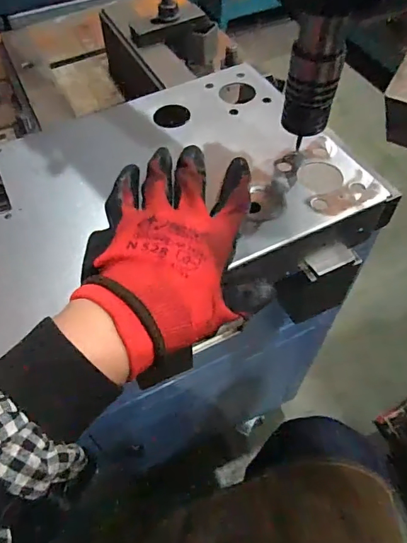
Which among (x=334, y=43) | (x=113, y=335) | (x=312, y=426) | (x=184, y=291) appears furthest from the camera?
(x=312, y=426)

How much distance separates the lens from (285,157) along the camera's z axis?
13.36 inches

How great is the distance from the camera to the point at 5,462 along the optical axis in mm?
182

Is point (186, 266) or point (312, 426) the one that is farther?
point (312, 426)

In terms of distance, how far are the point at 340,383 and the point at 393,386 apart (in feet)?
0.47

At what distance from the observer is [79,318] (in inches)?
8.79

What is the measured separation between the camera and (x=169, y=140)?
361 millimetres

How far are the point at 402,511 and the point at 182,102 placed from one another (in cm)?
107.6

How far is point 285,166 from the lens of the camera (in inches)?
13.27

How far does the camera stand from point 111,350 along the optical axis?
0.714 feet

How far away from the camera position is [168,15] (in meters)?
0.52

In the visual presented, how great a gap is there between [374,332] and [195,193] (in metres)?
1.11

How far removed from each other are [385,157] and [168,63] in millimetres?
1058

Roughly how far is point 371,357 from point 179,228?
1.11m

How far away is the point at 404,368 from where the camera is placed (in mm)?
1238

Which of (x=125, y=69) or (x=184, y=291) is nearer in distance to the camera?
(x=184, y=291)

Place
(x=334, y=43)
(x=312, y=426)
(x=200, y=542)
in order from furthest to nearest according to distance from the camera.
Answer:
(x=312, y=426)
(x=200, y=542)
(x=334, y=43)

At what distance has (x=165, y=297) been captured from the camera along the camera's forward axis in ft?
0.78

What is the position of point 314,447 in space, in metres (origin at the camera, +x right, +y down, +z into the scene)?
(0.129, 0.209, 0.540)

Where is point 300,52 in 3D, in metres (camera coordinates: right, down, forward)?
(0.061, -0.141, 0.284)

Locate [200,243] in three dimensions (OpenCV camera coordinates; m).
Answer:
(-0.003, -0.017, 0.266)

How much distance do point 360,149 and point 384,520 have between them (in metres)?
1.12
